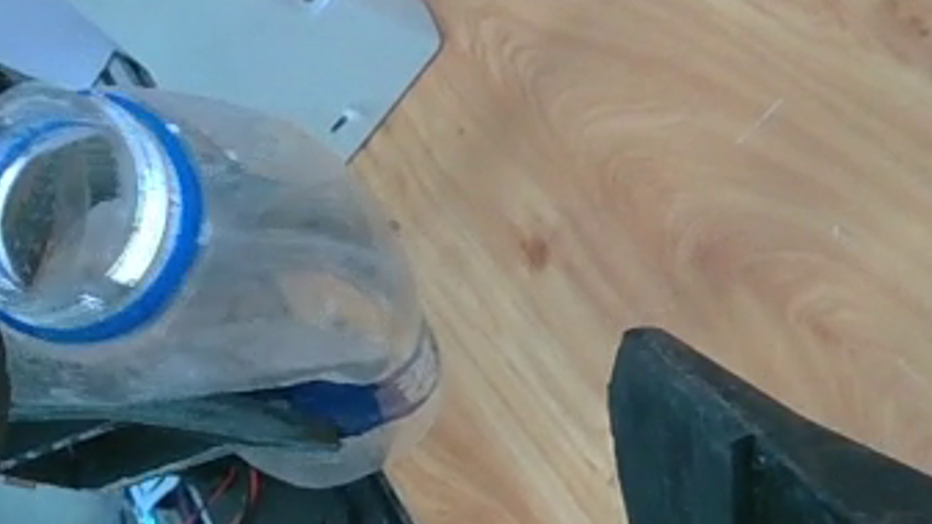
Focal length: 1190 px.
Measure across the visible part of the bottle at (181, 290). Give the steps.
True size ≈ 4.4 cm
Opposite edges: (150, 401), (234, 110)
Apparent size = sqrt((234 - 150)^2 + (401 - 110)^2) = 303 px
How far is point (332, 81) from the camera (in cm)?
56.3
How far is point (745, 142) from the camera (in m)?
0.435
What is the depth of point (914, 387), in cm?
36.4
